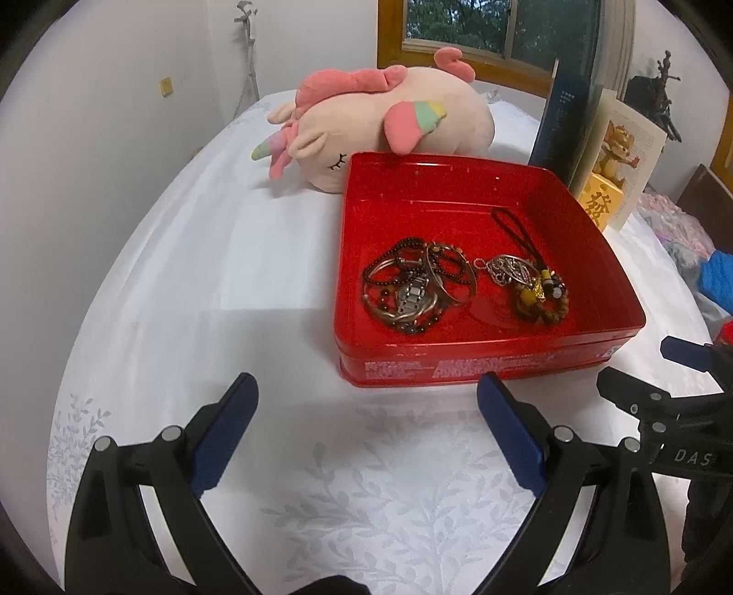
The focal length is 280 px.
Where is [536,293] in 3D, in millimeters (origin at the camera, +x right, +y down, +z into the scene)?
(165, -8, 240)

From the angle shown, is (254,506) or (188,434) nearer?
(188,434)

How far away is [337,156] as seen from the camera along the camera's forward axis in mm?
275

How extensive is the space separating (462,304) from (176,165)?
143.5 centimetres

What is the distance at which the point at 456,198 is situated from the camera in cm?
31.9

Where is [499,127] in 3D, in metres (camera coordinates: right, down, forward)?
(0.336, -0.444, 0.560)

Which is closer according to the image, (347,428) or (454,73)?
(347,428)

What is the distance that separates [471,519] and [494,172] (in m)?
0.343

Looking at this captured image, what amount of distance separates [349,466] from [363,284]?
0.489ft

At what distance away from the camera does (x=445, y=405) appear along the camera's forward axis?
0.612ft

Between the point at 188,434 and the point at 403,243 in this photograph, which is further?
the point at 403,243

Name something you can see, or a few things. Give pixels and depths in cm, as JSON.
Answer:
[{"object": "pink unicorn plush", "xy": [376, 124], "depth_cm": 25.8}, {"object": "red tin tray", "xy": [458, 192], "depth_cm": 31.2}]

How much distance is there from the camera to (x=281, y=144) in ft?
0.882

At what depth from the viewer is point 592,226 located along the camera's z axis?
212mm

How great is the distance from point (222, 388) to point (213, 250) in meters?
0.170

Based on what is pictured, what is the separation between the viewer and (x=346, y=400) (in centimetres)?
19.1

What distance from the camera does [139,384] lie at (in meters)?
0.193

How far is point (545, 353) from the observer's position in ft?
0.516
